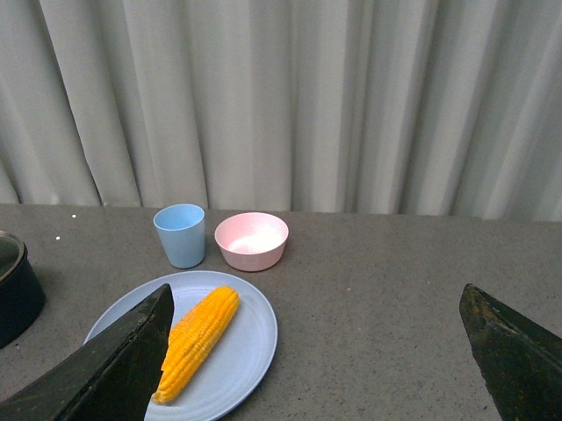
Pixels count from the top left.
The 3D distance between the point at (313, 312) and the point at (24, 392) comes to 17.2 inches.
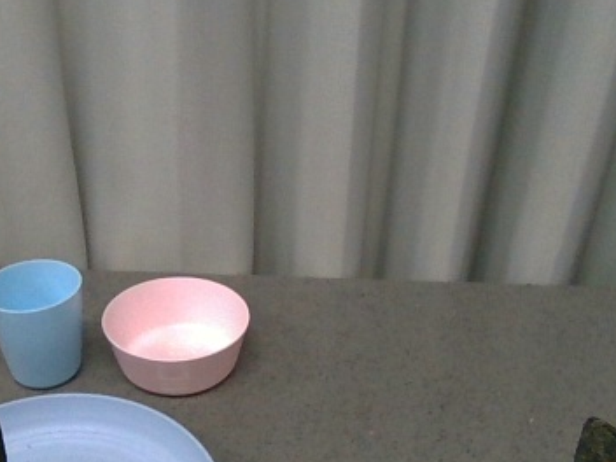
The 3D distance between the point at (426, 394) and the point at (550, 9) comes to 13.9 inches.
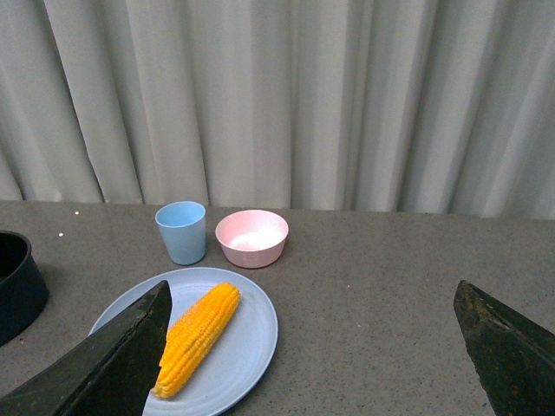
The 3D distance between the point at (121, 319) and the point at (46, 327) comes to 19.1 inches.
